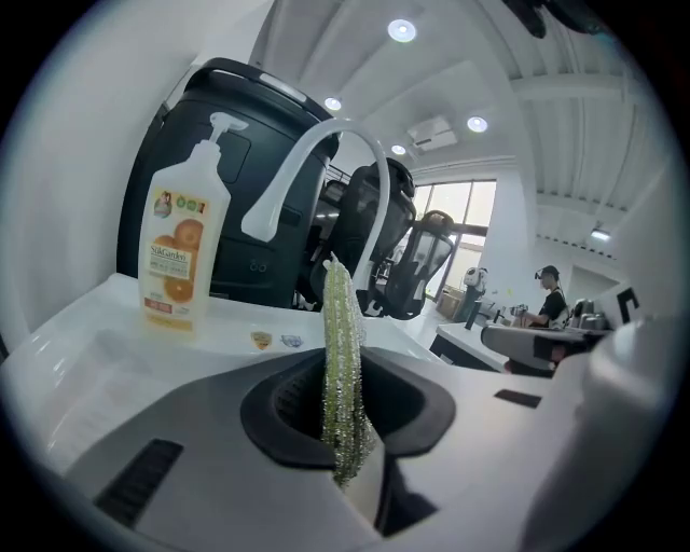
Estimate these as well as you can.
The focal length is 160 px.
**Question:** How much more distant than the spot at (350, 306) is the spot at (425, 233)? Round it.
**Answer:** 37 inches

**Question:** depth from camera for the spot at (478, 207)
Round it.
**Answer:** 152 inches

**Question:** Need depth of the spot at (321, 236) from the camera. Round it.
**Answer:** 53 inches

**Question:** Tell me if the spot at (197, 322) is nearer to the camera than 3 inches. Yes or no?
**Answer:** No

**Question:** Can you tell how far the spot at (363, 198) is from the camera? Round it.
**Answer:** 25 inches

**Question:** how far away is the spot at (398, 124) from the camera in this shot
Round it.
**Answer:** 146 inches

